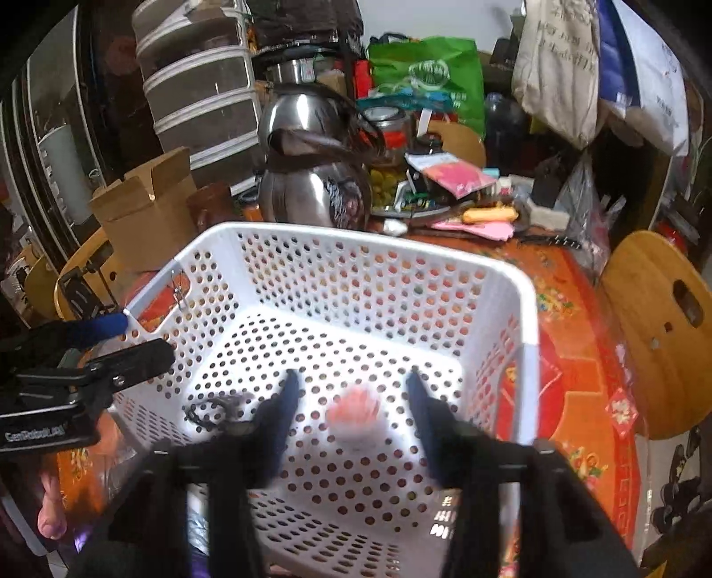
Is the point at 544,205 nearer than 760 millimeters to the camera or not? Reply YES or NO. YES
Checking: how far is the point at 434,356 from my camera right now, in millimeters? 256 millimeters
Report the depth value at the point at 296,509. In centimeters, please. 16.7 centimeters
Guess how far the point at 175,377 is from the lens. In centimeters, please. 23.5 centimeters
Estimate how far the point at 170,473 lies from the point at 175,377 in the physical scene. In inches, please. 8.7 inches
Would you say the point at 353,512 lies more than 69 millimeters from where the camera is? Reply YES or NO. YES
